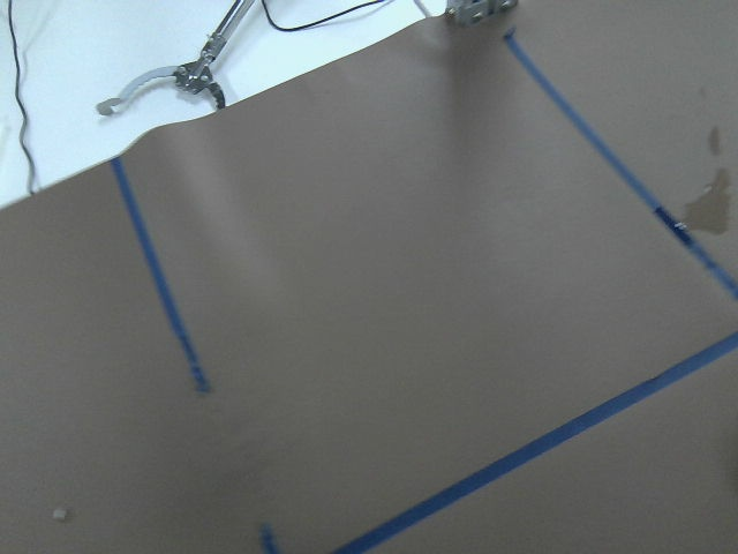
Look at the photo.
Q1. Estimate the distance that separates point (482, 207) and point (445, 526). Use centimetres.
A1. 24.9

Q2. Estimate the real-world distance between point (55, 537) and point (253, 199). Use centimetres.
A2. 30.6

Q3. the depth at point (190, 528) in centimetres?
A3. 38.6

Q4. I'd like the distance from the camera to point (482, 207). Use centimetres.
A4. 45.3

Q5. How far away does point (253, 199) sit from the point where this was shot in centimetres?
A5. 48.4

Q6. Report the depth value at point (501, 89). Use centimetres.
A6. 49.6

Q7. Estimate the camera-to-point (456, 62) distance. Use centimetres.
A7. 51.4

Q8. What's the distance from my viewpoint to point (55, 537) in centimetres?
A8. 39.6

